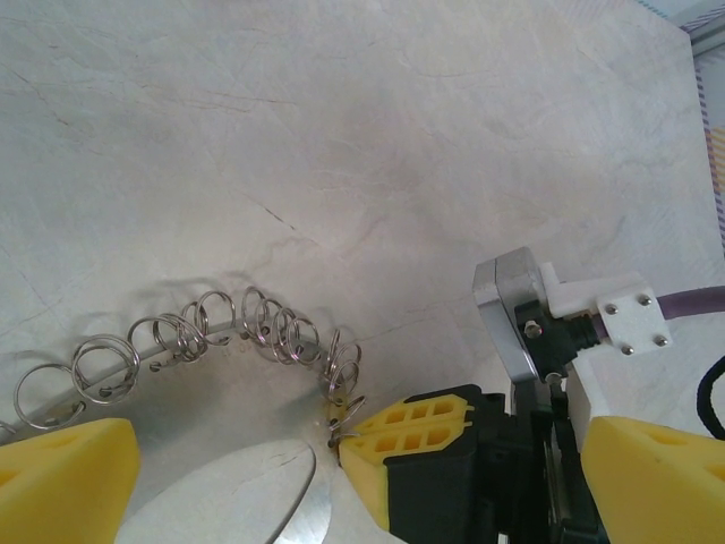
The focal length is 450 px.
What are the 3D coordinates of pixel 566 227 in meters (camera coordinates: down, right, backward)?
(-0.037, 0.170, -0.356)

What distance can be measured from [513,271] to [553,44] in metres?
0.31

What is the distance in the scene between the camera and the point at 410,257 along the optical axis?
0.26 meters

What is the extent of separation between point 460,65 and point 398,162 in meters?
0.10

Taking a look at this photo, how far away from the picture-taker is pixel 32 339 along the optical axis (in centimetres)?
15.8

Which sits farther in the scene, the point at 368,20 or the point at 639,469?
the point at 368,20

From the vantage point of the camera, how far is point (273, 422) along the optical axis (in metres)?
0.20

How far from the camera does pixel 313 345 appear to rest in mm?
219

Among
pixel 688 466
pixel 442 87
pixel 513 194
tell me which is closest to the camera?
pixel 688 466

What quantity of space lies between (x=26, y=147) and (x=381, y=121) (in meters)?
0.17

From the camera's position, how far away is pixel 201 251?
7.65 inches

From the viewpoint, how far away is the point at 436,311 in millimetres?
267

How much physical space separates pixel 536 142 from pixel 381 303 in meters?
0.20

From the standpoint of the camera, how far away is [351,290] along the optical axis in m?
0.23

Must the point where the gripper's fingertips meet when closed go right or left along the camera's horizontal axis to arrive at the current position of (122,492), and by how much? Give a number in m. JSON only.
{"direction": "left", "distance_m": 0.048}

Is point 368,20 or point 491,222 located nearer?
point 368,20

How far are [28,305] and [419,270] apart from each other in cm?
18.8

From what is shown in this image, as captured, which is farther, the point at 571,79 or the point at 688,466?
the point at 571,79

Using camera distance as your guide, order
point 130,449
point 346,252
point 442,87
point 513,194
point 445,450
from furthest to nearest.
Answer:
point 513,194 > point 442,87 > point 346,252 > point 445,450 > point 130,449

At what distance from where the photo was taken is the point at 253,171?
0.21 meters

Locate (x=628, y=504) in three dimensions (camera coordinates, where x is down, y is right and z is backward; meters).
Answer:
(0.042, 0.049, -0.080)

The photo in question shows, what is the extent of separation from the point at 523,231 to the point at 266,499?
0.24 meters

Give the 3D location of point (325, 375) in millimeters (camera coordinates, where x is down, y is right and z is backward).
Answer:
(51, -15, -221)

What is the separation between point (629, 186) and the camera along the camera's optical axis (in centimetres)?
42.5

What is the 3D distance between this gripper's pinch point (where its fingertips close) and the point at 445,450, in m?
0.10

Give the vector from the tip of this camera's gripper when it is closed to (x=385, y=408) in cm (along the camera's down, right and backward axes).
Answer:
(3.2, 1.4, -12.9)

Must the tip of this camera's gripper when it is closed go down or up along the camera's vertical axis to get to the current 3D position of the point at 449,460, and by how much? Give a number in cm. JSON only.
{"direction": "down", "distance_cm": 3.6}
